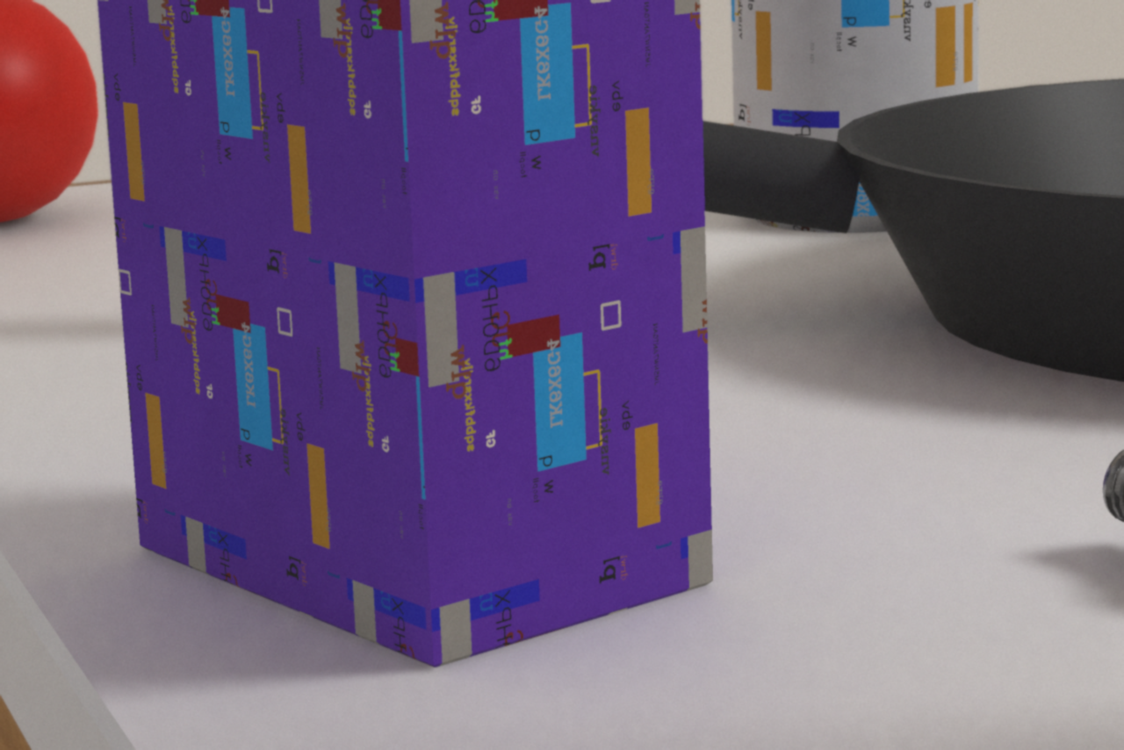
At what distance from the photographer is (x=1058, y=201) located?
1.674 feet

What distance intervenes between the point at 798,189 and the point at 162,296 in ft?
0.712

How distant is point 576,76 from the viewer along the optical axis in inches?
14.57

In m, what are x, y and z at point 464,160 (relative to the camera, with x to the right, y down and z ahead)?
(-0.014, -0.032, 0.359)

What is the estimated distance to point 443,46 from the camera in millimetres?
353

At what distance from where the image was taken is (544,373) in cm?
37.5

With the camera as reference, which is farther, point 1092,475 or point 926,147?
point 926,147

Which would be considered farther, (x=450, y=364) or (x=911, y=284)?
(x=911, y=284)

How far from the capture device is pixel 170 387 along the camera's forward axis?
1.372ft

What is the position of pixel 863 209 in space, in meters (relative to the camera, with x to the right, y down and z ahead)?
(0.090, -0.049, 0.722)

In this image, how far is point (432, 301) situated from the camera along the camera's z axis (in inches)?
14.14

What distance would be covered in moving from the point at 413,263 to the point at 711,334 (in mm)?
249

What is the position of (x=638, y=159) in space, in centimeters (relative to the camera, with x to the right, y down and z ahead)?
(1.2, -3.4, 38.1)

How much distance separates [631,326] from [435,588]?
0.053m

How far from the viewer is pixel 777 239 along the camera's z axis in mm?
724

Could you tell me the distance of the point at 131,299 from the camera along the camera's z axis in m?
0.424

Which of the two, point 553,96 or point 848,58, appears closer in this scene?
point 553,96

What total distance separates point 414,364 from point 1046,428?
0.603 ft

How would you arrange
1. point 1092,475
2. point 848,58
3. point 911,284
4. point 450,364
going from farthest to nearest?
point 848,58 → point 911,284 → point 1092,475 → point 450,364

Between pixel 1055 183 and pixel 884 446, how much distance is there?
0.723 feet

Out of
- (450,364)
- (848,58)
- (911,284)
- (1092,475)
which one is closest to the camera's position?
(450,364)

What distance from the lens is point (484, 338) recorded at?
36.6cm

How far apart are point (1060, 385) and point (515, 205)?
20.6 cm
